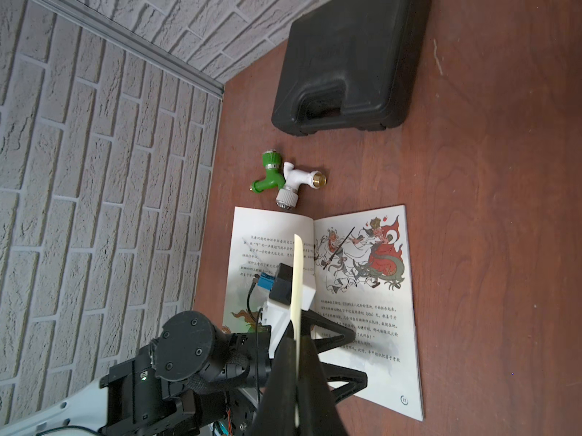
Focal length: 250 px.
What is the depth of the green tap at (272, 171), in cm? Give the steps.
Physical size: about 7.3 cm
Edge pixels: (266, 189), (279, 154)
Apparent size = sqrt((279 - 266)^2 + (189 - 154)^2) = 37 px
Distance = focal length * physical size / apparent size = 250 * 7.3 / 37 = 49.3 cm
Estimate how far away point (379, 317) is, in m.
0.324
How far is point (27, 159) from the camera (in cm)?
54.6
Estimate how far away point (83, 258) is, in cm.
61.6
